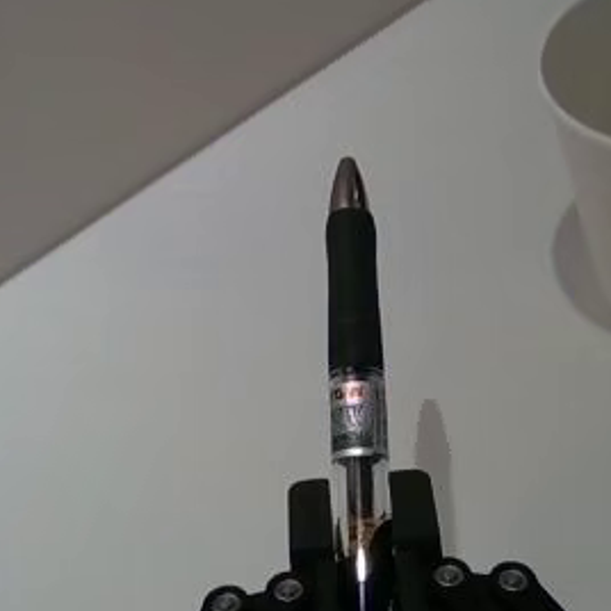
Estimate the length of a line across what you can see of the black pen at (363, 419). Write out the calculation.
Real size ≈ 1.1 cm
Opposite edges: (332, 421), (387, 419)
Apparent size = √((387 − 332)² + (421 − 419)²) = 55 px
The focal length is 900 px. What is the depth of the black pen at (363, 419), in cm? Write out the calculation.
Depth = focal length × real size ÷ apparent size = 900 × 1.1 ÷ 55 = 18.0 cm
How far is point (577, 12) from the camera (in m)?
0.271
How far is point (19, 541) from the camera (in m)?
0.307
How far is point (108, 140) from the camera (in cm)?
44.2
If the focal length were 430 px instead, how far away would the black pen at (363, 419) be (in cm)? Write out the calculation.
Depth = focal length × real size ÷ apparent size = 430 × 1.1 ÷ 55 = 8.6 cm
